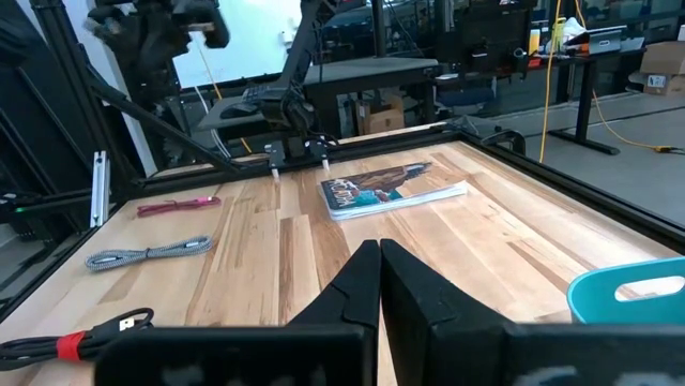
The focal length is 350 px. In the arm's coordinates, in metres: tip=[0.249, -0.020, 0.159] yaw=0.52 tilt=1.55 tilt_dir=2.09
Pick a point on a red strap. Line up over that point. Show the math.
Red strap: pixel (67, 342)
Spot straight below the gripper: below the picture
Offset right in the picture ≈ -0.280 m
Offset up in the picture ≈ 0.139 m
Picture right, in the arm's axes = (cos(yaw), sin(yaw)) = (cos(0.52), sin(0.52)) = (0.868, 0.497)
Picture up, in the arm's axes = (-sin(yaw), cos(yaw)) = (-0.497, 0.868)
Move = offset right × picture right + offset up × picture up = -0.280 × (0.868, 0.497) + 0.139 × (-0.497, 0.868) = (-0.312, -0.019) m
Target = tip + move = (0.249, -0.020) + (-0.312, -0.019) = (-0.063, -0.039) m
Distance to move = √((-0.312)² + (-0.019)²) = 0.313 m
Lined up already (within 0.02 m)? 0.313 ≥ 0.02, so no
